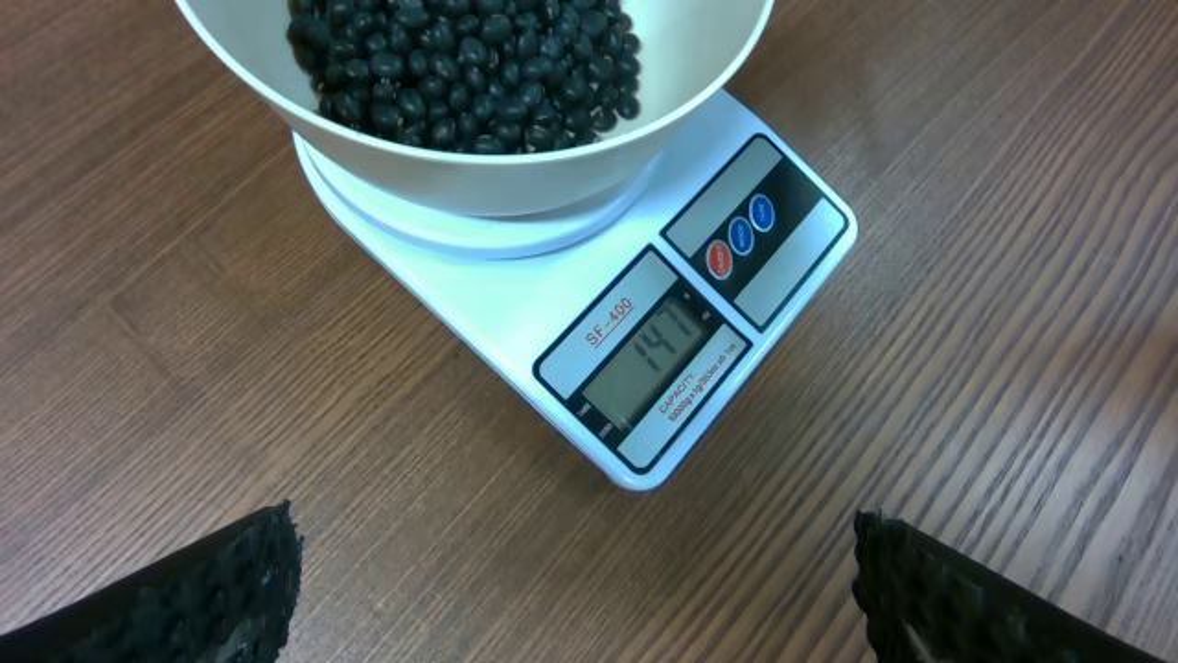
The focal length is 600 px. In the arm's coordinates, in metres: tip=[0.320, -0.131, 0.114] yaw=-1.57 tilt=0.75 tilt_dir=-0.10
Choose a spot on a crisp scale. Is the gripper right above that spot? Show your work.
Crisp scale: pixel (628, 297)
Where the gripper would land: (553, 524)
Gap right in the image: about 0.025 m
Gap up in the image: about 0.081 m
Image right, in the arm's axes = (cos(yaw), sin(yaw)) = (cos(-1.57), sin(-1.57)) = (0.001, -1.000)
Image up, in the arm's axes = (-sin(yaw), cos(yaw)) = (1.000, 0.001)
Move = gap right * image right + gap up * image up = 0.025 * (0.001, -1.000) + 0.081 * (1.000, 0.001) = (0.081, -0.025) m
Target = tip + move = (0.320, -0.131) + (0.081, -0.025) = (0.401, -0.156) m
Length of the move = sqrt(0.081^2 + (-0.025)^2) = 0.085 m
Lined up (within 0.02 m)? 0.085 >= 0.02, so no
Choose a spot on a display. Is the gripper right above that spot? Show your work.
Display: pixel (648, 361)
Where the gripper would land: (553, 524)
Gap right in the image: about 0.033 m
Gap up in the image: about 0.058 m
Image right, in the arm's axes = (cos(yaw), sin(yaw)) = (cos(-1.57), sin(-1.57)) = (0.001, -1.000)
Image up, in the arm's axes = (-sin(yaw), cos(yaw)) = (1.000, 0.001)
Move = gap right * image right + gap up * image up = 0.033 * (0.001, -1.000) + 0.058 * (1.000, 0.001) = (0.058, -0.033) m
Target = tip + move = (0.320, -0.131) + (0.058, -0.033) = (0.378, -0.164) m
Length of the move = sqrt(0.058^2 + (-0.033)^2) = 0.067 m
Lined up (within 0.02 m)? 0.067 >= 0.02, so no
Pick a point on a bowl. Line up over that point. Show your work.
Bowl: pixel (696, 34)
Where the gripper would land: (553, 524)
Gap right in the image: about 0.042 m
Gap up in the image: about 0.163 m
Image right, in the arm's axes = (cos(yaw), sin(yaw)) = (cos(-1.57), sin(-1.57)) = (0.001, -1.000)
Image up, in the arm's axes = (-sin(yaw), cos(yaw)) = (1.000, 0.001)
Move = gap right * image right + gap up * image up = 0.042 * (0.001, -1.000) + 0.163 * (1.000, 0.001) = (0.163, -0.042) m
Target = tip + move = (0.320, -0.131) + (0.163, -0.042) = (0.483, -0.173) m
Length of the move = sqrt(0.163^2 + (-0.042)^2) = 0.168 m
Lined up to begin with (within 0.02 m)? 0.168 >= 0.02, so no
